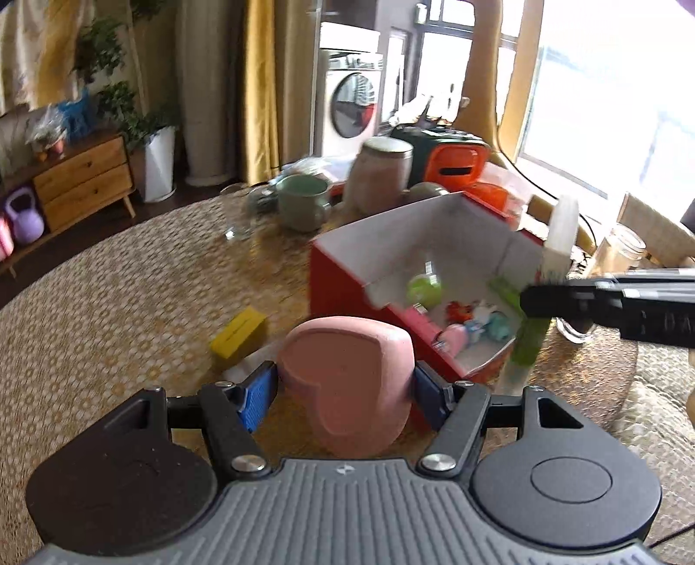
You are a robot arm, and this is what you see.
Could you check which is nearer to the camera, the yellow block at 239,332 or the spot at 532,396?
The spot at 532,396
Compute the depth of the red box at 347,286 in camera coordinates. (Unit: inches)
11.8 in
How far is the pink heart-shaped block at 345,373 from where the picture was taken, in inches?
5.0 in
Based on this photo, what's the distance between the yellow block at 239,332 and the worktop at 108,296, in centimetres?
24.3 cm
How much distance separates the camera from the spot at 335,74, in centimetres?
161.2 cm
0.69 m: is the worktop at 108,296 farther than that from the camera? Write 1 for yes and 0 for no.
0
